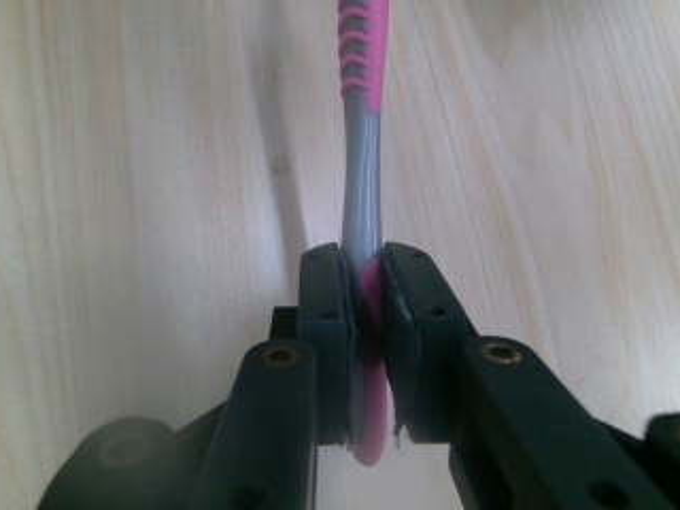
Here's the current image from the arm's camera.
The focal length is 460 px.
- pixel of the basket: not visible
- depth at the spot at pixel x=173, y=260: 12.5 centimeters
- sensor-to-spot at pixel x=540, y=383 distance: 6.2 centimeters
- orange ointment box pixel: no orange ointment box visible
